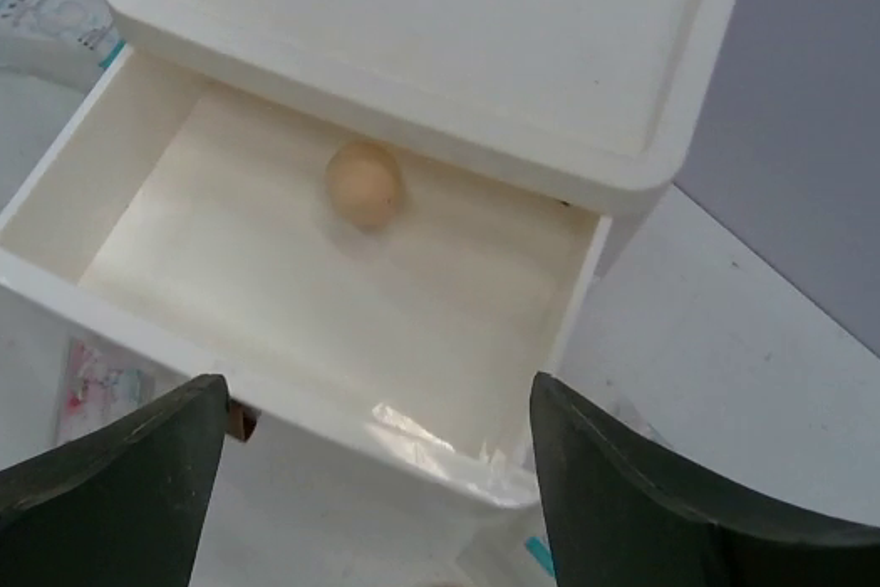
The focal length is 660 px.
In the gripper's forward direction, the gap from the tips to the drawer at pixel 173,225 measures 17.5 cm.
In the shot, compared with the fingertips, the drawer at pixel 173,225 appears higher.
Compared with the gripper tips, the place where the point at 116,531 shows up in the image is lower.
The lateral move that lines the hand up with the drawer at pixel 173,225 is 11.8 cm to the left.
